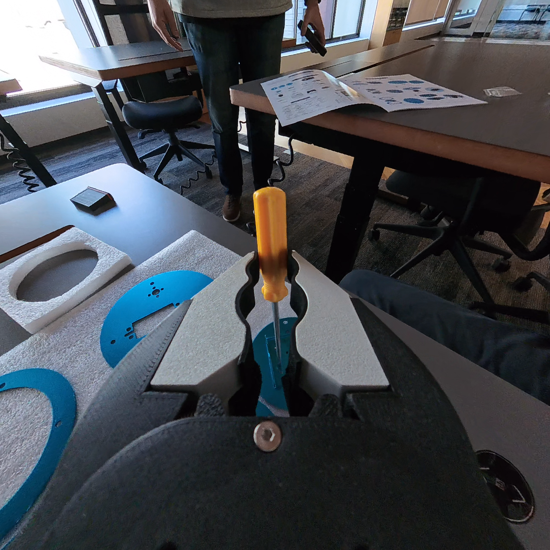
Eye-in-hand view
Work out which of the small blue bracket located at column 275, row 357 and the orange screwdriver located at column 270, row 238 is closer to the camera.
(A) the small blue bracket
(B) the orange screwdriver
B
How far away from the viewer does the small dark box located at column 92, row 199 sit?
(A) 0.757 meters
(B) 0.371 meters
B
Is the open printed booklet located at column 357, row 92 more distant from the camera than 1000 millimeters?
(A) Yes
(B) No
B
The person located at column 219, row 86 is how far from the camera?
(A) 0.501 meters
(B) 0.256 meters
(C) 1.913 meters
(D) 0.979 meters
D
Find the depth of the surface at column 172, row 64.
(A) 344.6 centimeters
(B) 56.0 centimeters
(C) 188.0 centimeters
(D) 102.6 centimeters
D
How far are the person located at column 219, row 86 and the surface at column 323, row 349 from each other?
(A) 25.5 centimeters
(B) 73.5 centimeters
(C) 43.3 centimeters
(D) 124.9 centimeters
D
